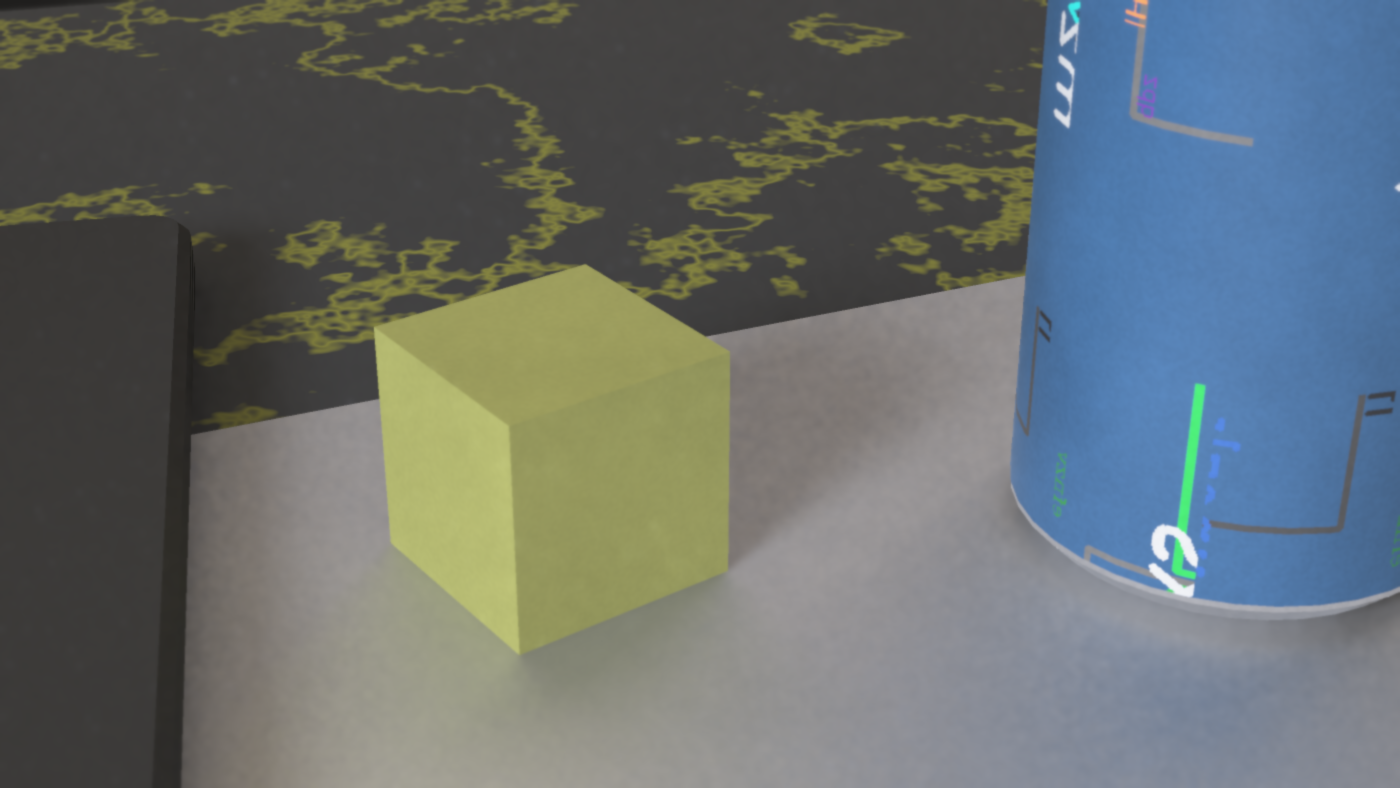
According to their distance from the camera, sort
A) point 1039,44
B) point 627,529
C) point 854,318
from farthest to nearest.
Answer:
1. point 1039,44
2. point 854,318
3. point 627,529

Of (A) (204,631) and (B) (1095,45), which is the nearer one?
(B) (1095,45)

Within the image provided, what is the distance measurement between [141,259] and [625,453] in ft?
0.42

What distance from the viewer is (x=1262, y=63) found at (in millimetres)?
258

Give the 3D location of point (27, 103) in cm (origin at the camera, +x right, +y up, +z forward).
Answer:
(-15.2, 6.6, 48.0)

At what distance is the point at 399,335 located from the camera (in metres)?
0.30

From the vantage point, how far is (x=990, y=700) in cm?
28.1

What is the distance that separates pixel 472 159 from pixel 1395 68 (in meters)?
0.24

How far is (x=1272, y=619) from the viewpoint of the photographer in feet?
0.98

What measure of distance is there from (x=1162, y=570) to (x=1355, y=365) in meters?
0.04

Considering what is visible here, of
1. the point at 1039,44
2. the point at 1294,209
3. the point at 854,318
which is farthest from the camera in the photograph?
the point at 1039,44

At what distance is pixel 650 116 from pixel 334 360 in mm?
130

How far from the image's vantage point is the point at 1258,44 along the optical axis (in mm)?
257

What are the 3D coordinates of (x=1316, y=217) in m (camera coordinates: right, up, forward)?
(0.077, 0.022, 0.265)

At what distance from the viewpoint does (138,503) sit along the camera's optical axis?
30.2cm

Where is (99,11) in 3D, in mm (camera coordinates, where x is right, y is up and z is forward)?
(-152, 97, 539)

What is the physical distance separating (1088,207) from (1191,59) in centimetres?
2.8

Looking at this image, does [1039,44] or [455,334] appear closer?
[455,334]

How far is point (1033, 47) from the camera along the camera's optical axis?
0.52 m

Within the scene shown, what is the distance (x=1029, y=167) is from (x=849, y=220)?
4.9 centimetres

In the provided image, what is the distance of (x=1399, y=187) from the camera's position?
0.26 metres

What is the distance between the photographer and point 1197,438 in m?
0.28
